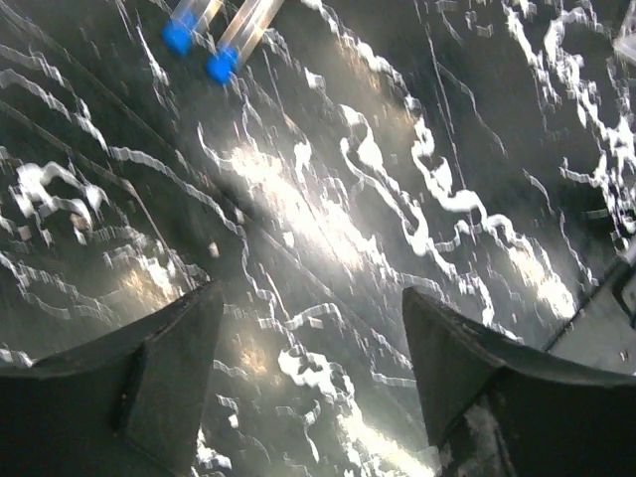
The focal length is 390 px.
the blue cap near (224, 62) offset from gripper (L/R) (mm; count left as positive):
52
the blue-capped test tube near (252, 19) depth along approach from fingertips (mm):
161
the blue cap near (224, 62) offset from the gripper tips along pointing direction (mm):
133
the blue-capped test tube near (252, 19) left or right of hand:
left
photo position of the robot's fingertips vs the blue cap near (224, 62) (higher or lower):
lower
